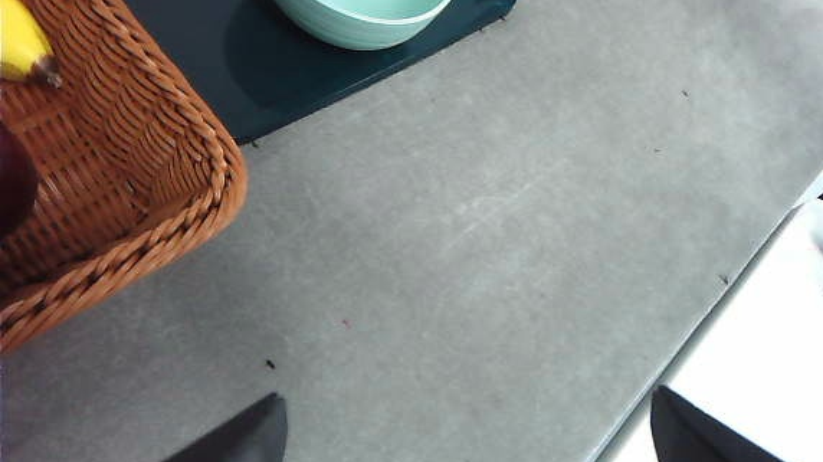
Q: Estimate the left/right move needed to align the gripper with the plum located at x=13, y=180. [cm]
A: 17.7 centimetres to the left
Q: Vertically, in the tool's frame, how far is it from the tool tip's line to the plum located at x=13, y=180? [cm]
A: 0.8 centimetres up
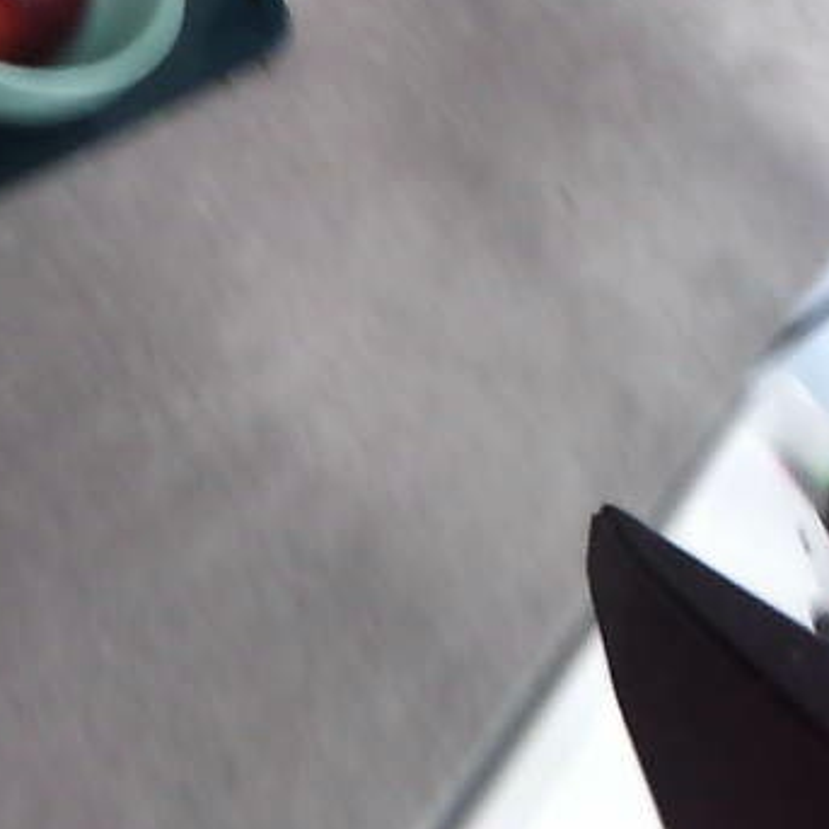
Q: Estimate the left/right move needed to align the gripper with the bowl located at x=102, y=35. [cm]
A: 7.1 centimetres to the left
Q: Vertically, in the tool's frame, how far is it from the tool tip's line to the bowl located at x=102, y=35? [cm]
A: 1.3 centimetres up
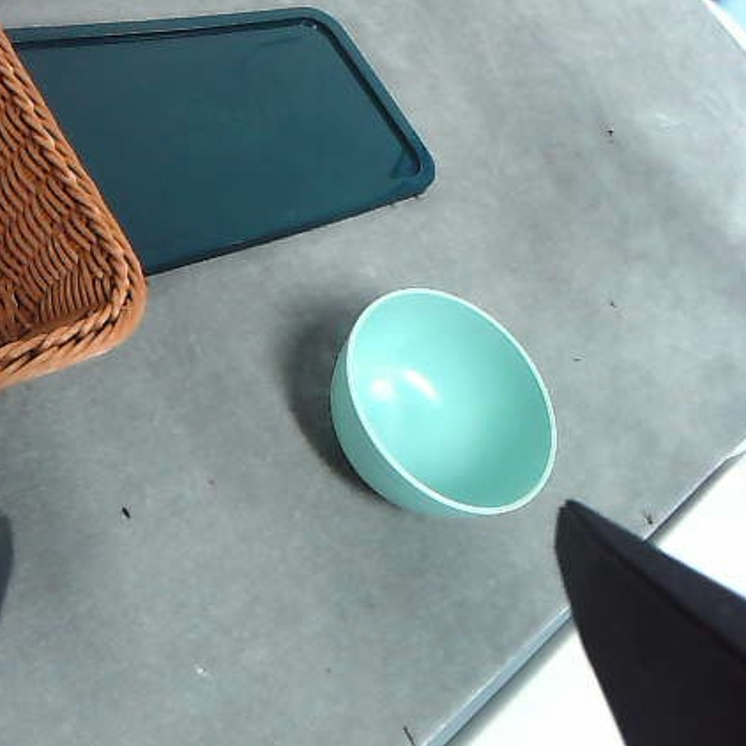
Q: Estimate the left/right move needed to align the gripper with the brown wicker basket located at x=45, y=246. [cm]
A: 10.8 centimetres to the left
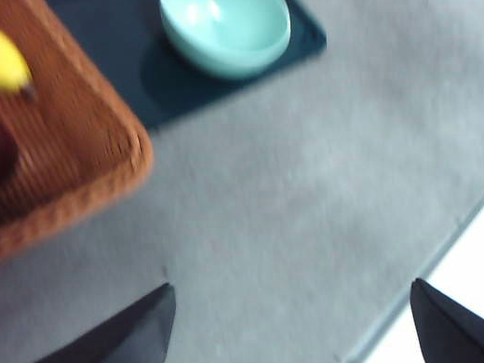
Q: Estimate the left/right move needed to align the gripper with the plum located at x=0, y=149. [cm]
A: 17.7 centimetres to the left
